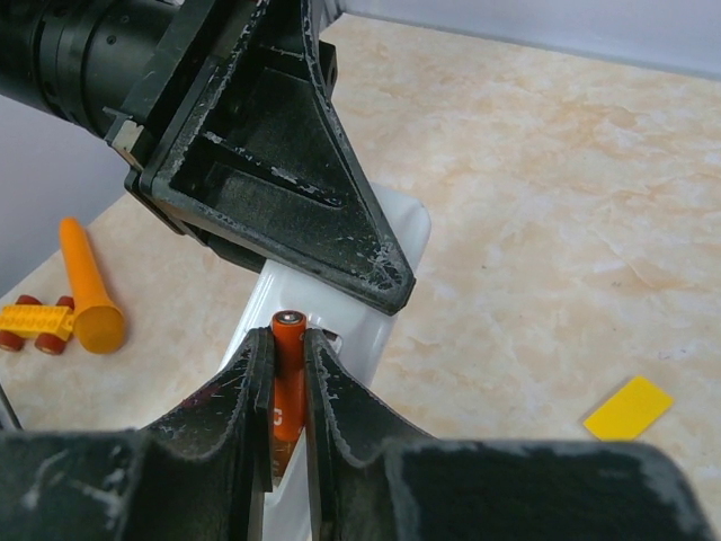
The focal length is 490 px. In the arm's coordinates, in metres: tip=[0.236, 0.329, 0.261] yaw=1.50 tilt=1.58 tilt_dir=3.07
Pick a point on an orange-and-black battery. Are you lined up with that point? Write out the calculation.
Orange-and-black battery: at (287, 389)
Going straight down, the gripper lands at: (400, 531)
Gap right in the image ≈ 0.000 m
Gap up in the image ≈ -0.018 m (measured in the arm's xy plane; from this camera angle, the point appears above the landing spot)
Image right, in the arm's axes = (cos(yaw), sin(yaw)) = (cos(1.50), sin(1.50)) = (0.071, 0.997)
Image up, in the arm's axes = (-sin(yaw), cos(yaw)) = (-0.997, 0.071)
Move = gap right * image right + gap up * image up = 0.000 * (0.071, 0.997) + (-0.018) * (-0.997, 0.071) = (0.018, -0.001) m
Target = tip + move = (0.236, 0.329) + (0.018, -0.001) = (0.254, 0.328) m
Distance to move = sqrt(0.018^2 + (-0.001)^2) = 0.018 m
Lined up (within 0.02 m)? 0.018 < 0.02, so yes
